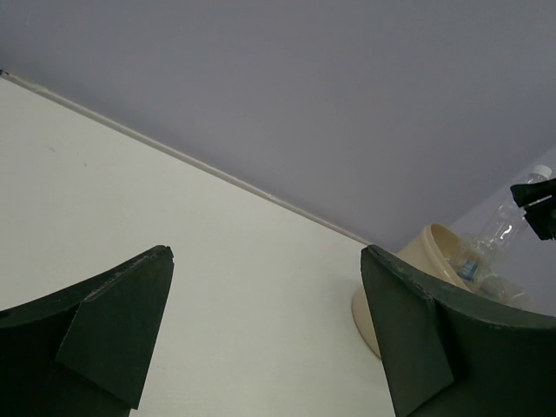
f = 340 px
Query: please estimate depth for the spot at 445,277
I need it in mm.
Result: Somewhere near 596 mm.
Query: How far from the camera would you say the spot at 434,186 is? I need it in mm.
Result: Roughly 957 mm.
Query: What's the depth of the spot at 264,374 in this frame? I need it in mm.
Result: Around 506 mm.
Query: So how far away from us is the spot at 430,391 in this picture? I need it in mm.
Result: Roughly 86 mm from the viewpoint.
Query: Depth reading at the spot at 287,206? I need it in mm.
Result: Its depth is about 924 mm.
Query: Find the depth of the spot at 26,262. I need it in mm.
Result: Depth: 413 mm.
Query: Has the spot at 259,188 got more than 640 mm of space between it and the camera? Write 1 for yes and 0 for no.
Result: 1
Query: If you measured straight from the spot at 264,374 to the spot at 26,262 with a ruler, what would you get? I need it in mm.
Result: Straight line: 353 mm.
